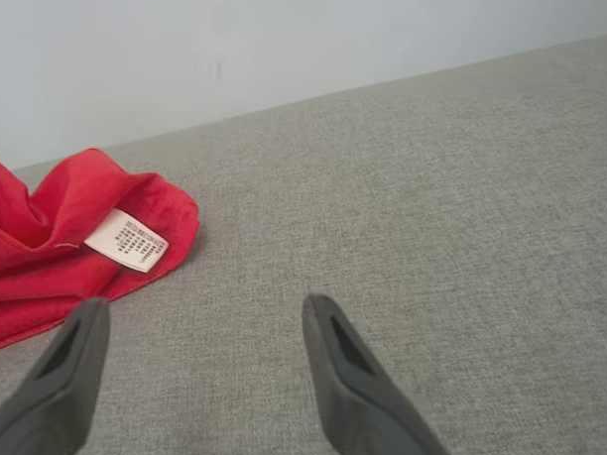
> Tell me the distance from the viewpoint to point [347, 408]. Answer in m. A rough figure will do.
0.08 m
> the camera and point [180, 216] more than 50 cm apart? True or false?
false
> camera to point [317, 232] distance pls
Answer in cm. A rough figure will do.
22 cm
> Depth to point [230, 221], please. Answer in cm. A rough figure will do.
23 cm
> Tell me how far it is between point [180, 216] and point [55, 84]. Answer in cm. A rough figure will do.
39 cm
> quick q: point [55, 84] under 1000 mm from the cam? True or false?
true
